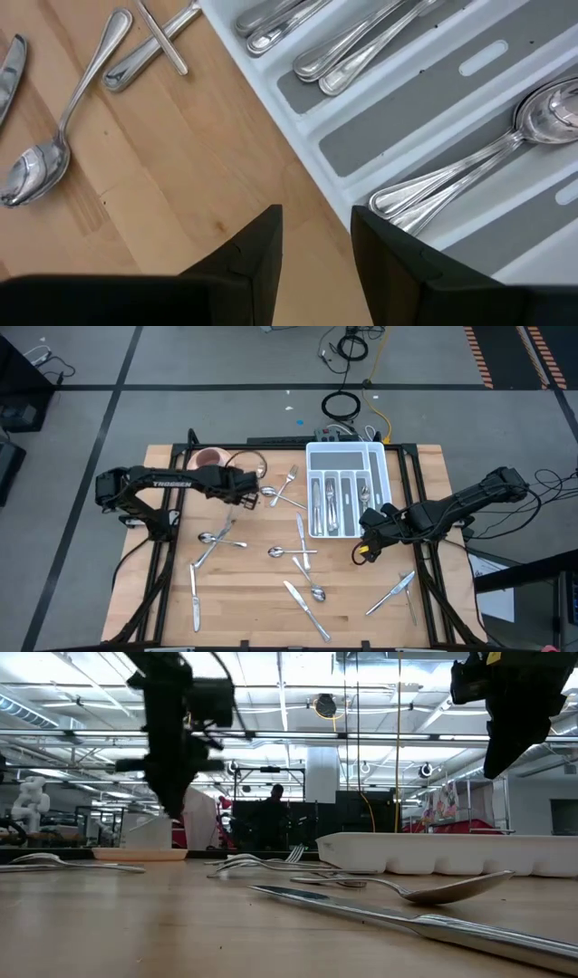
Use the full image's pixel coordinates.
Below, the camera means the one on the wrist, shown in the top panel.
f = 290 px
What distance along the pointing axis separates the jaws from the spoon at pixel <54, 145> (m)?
0.127 m

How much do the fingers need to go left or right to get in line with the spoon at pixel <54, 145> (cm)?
20.0 cm to the left

